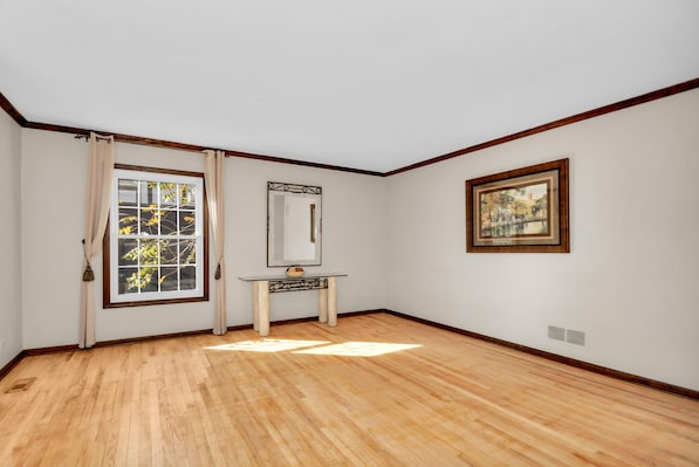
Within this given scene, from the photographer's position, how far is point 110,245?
4.44 metres

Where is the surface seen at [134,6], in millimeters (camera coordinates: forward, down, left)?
(2011, -1331, 1264)

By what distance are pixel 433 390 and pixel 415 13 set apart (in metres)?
2.97

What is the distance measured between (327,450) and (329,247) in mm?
4178

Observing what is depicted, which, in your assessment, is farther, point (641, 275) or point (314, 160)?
point (314, 160)

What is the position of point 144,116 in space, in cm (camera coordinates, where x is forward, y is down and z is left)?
(381, -130, 227)

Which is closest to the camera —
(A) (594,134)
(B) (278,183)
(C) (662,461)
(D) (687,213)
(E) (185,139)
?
(C) (662,461)

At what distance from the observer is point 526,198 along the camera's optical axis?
4.34 meters

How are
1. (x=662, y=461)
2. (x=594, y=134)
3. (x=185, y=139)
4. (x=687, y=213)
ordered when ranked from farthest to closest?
(x=185, y=139), (x=594, y=134), (x=687, y=213), (x=662, y=461)

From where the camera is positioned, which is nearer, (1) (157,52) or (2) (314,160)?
(1) (157,52)

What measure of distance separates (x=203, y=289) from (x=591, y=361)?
4873mm

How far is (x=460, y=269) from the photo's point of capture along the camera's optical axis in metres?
5.25

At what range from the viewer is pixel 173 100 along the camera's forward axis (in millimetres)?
3367

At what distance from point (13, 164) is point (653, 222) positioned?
6.55 m

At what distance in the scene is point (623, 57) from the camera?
2673 millimetres

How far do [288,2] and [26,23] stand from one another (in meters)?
1.71

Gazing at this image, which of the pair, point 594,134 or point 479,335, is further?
point 479,335

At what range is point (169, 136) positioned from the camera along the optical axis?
4532 mm

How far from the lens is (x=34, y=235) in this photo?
4034 millimetres

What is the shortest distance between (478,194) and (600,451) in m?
3.32

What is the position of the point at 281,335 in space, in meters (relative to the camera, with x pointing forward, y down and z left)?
(5.08, 1.48, 0.99)

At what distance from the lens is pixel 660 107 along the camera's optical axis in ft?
10.7

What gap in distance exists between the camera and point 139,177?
15.3ft
